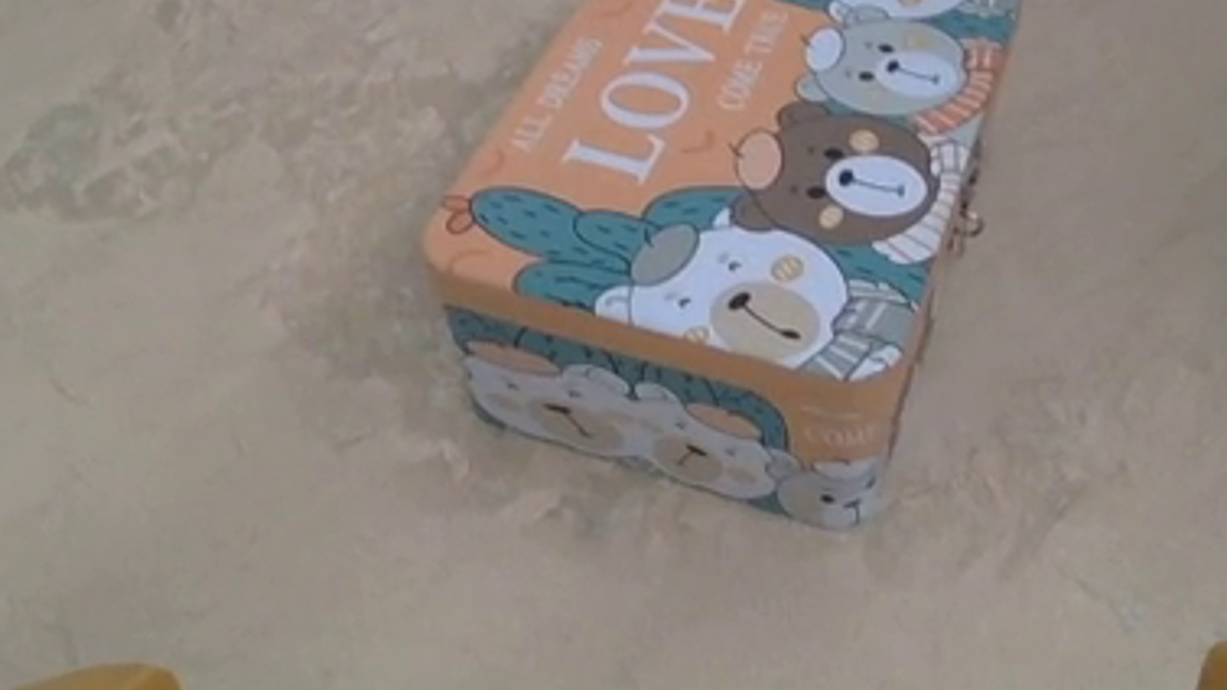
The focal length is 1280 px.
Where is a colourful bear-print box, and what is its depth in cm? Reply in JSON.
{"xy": [698, 232], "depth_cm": 33.1}
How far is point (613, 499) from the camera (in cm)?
36.2
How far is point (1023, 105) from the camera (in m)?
0.46
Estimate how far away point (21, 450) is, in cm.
38.4
